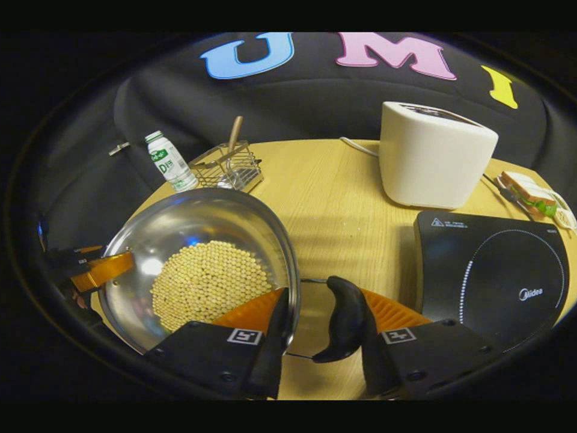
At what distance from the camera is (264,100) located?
513 millimetres

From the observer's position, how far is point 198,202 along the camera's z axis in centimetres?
20.7

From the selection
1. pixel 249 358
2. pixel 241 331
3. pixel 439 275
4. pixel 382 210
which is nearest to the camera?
pixel 249 358

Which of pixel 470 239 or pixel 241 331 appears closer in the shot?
pixel 241 331

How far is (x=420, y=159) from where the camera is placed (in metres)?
0.15

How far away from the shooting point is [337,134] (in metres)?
0.58

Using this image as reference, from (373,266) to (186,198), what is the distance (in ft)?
0.81

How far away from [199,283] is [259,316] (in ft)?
0.45

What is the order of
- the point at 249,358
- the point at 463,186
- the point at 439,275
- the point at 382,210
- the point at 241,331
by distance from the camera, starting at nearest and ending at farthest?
the point at 249,358 → the point at 241,331 → the point at 439,275 → the point at 463,186 → the point at 382,210

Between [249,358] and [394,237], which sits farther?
[394,237]

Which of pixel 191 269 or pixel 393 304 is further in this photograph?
pixel 191 269

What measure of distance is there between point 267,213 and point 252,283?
0.09 metres

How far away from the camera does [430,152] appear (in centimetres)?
13.8

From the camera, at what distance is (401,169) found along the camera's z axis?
0.19 meters

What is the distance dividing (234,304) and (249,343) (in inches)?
4.81

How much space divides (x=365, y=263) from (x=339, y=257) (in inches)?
1.22

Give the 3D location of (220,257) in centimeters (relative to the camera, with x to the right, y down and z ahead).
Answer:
(-8.6, 5.5, 20.8)

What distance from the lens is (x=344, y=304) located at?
0.323 ft

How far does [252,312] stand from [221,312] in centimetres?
9.3

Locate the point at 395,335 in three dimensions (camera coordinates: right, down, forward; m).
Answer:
(0.044, 0.059, 0.052)

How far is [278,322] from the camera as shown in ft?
0.28

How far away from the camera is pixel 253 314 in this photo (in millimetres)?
94

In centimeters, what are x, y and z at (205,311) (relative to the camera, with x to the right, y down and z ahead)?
(-10.2, 11.6, 16.1)
